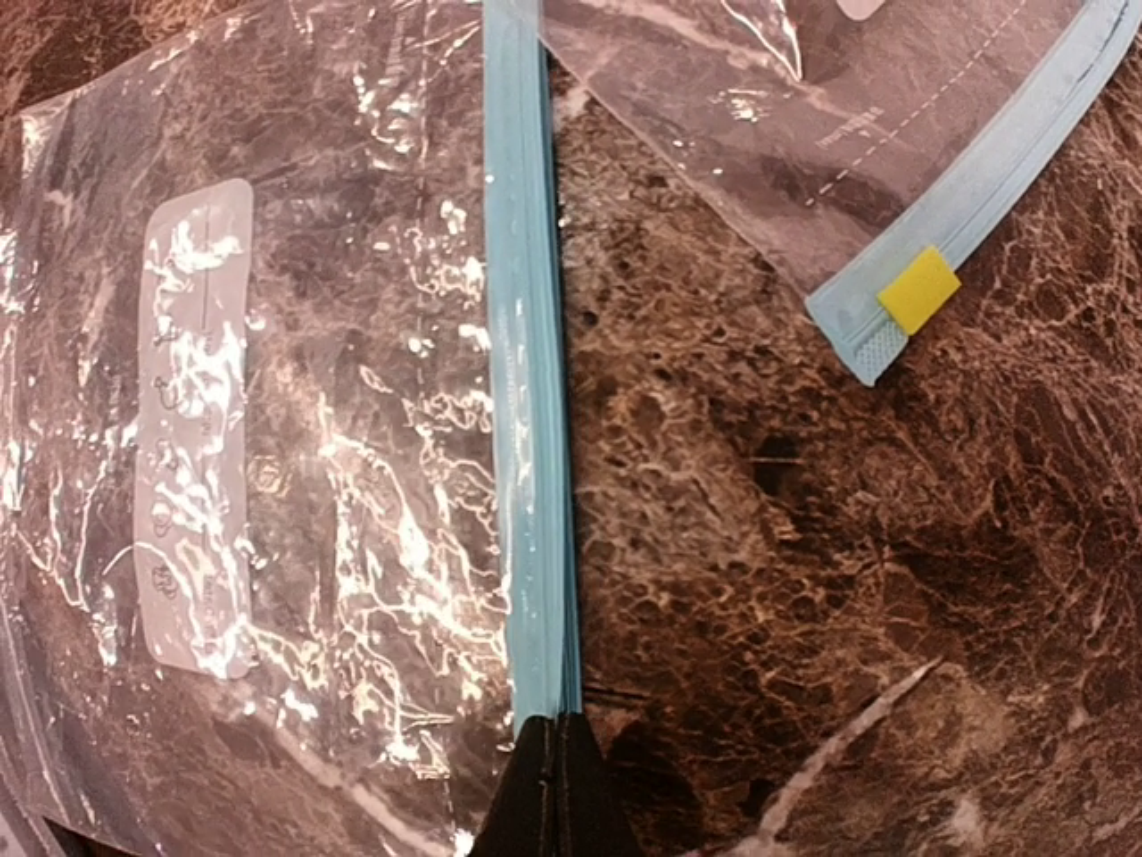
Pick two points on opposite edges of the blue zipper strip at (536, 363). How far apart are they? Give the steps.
Physical size ≈ 1.3 cm
Opposite edges: (492, 365), (563, 362)
Size in the image = √((563 - 492)² + (365 - 362)²) = 71 px
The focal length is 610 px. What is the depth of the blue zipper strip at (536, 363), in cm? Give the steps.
Distance = focal length · physical size / size in the image = 610 · 1.3 / 71 = 11.2 cm
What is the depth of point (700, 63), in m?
0.104
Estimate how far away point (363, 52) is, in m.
0.118
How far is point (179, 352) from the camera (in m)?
0.120
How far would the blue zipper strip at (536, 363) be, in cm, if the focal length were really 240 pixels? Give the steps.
Distance = focal length · physical size / size in the image = 240 · 1.3 / 71 = 4.4 cm
